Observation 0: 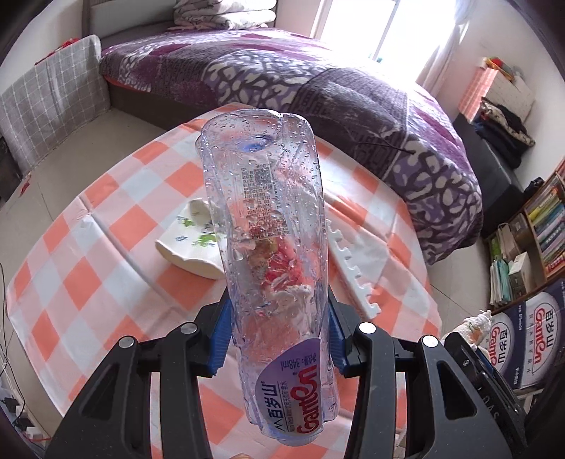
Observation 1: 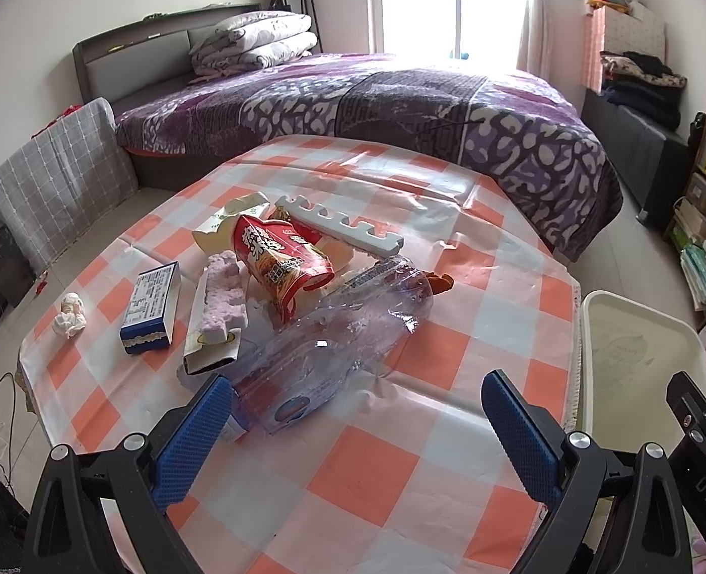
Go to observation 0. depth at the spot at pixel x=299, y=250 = 0.10 metres.
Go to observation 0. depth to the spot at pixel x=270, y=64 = 0.45 metres.
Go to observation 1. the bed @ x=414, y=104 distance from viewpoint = 0.50 metres.
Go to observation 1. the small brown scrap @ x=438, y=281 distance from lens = 0.25 metres.
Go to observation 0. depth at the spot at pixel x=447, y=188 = 0.37 metres.
